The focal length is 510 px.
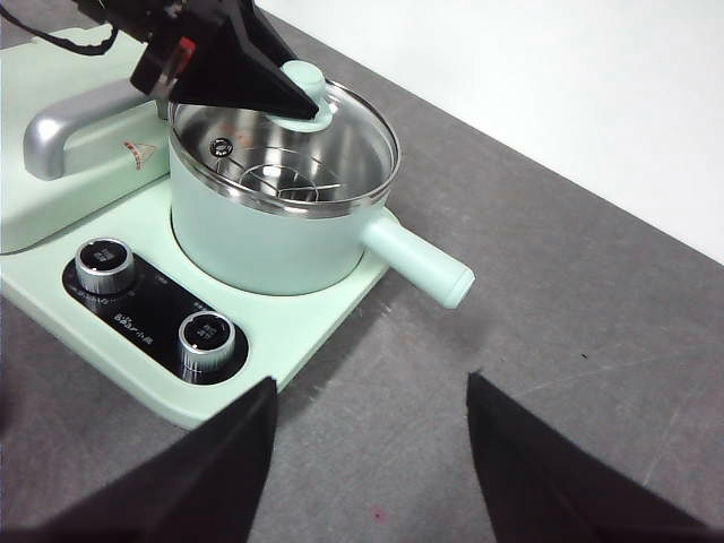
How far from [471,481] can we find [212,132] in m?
0.320

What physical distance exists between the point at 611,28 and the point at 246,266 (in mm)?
525

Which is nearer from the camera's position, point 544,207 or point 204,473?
point 204,473

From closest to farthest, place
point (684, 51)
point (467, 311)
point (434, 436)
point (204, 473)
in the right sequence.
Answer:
point (204, 473), point (434, 436), point (467, 311), point (684, 51)

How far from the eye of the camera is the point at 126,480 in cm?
7.8

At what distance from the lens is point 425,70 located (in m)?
0.733

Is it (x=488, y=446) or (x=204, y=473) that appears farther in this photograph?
(x=488, y=446)

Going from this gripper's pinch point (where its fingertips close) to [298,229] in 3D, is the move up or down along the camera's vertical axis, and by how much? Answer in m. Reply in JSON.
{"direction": "up", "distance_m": 0.055}

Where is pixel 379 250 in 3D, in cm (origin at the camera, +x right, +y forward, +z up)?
(0.6, 35.4, 1.3)

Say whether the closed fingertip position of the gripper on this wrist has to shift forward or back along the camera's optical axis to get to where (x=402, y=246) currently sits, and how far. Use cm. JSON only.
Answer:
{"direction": "forward", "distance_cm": 22.5}

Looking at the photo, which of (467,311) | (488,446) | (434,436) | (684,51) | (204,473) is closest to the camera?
(204,473)

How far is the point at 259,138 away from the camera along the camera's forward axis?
40.2 cm

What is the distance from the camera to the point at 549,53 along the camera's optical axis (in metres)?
0.644

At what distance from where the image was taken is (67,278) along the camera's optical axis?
32.7 centimetres

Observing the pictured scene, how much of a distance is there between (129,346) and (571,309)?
0.417 m

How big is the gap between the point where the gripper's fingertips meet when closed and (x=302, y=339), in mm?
231

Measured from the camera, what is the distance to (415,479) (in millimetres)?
364

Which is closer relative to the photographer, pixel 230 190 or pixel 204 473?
pixel 204 473

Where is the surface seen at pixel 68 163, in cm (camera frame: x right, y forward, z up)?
(-20.2, 34.3, 7.1)

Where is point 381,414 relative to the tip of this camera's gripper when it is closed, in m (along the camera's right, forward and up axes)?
(0.007, 0.267, -0.081)

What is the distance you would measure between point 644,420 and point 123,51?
1.870 ft

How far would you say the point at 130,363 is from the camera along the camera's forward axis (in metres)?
0.305

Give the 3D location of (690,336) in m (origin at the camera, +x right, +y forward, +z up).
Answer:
(0.344, 0.552, -0.072)

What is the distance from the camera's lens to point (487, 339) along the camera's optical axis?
470mm

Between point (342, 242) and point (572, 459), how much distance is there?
27.5 centimetres

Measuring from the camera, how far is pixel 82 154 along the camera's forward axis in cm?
35.0

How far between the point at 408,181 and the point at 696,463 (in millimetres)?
395
